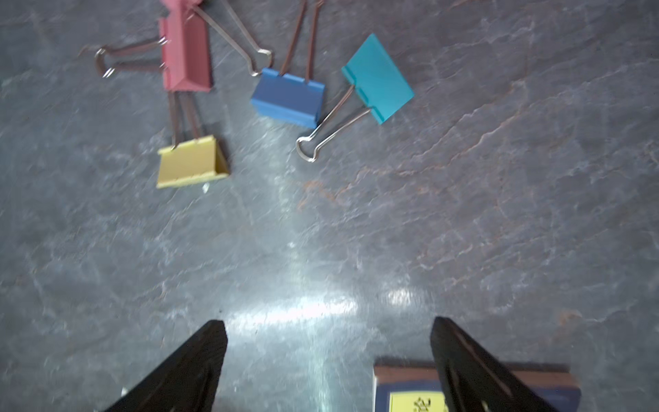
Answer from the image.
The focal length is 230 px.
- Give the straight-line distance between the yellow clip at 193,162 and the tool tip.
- About 16.6 centimeters.
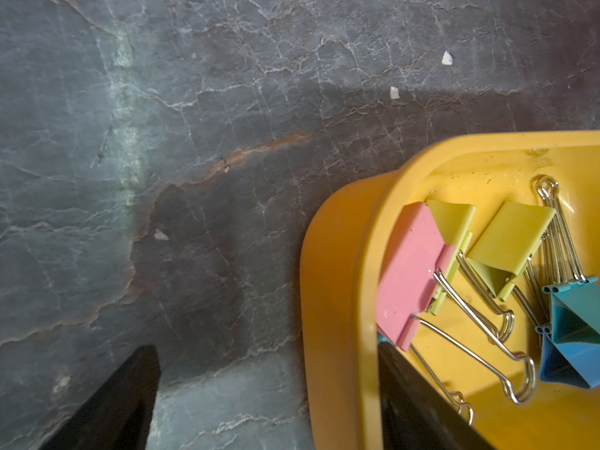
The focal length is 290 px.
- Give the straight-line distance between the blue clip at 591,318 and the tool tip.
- About 20.8 centimeters.
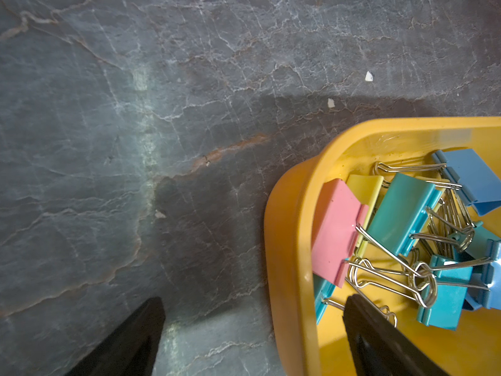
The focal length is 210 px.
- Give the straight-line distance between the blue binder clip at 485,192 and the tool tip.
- About 19.4 centimeters.
